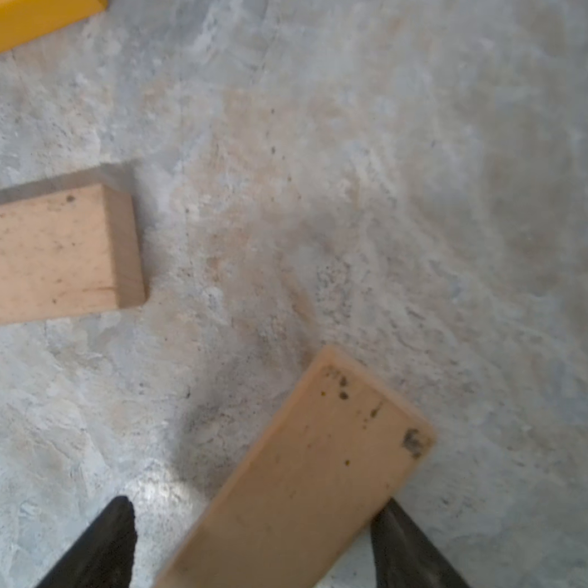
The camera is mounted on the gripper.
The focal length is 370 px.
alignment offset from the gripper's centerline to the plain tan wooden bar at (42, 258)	left: 5.5 cm, up: 5.2 cm
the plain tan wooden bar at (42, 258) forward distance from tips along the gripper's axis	2.9 cm
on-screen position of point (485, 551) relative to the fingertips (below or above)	below
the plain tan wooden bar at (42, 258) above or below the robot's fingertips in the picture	above
